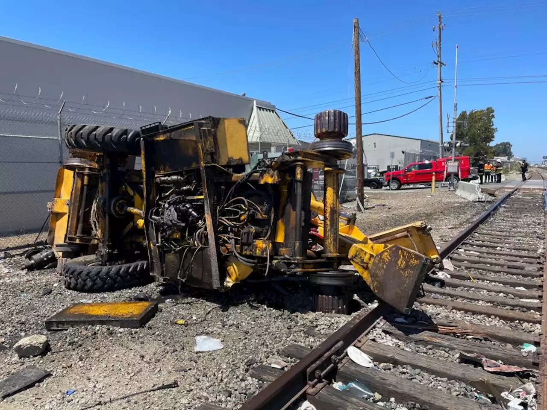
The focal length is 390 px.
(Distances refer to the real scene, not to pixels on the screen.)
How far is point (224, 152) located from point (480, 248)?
239 inches

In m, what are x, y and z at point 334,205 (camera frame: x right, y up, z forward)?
(0.64, -0.01, 4.12)

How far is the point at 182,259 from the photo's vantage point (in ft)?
15.5

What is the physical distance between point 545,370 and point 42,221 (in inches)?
443

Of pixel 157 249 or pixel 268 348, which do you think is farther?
pixel 157 249

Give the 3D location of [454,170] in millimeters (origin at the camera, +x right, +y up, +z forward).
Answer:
(12320, 2342, 26859)

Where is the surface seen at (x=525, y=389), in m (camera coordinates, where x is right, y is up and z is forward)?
(1.74, -1.27, 2.72)

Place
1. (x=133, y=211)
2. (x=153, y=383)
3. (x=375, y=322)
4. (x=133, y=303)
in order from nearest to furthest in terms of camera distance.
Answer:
(x=153, y=383), (x=375, y=322), (x=133, y=303), (x=133, y=211)

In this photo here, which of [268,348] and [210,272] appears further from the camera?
[210,272]

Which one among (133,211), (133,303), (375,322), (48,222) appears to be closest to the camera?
(375,322)

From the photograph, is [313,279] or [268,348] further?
[313,279]

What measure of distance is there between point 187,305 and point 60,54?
12.3m

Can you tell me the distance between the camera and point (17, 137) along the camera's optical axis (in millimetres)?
8781

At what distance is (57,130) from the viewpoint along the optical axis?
1210 cm

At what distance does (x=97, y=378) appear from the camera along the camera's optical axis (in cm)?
311

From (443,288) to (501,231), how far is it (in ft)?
19.2

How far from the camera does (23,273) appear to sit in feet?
21.4

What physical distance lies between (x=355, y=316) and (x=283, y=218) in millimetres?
1247

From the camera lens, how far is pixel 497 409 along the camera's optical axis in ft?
8.14

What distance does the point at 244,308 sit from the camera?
4559mm

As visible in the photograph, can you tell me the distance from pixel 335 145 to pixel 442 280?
2.71 metres

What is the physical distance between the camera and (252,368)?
312 centimetres

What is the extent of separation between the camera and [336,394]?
2.68 metres
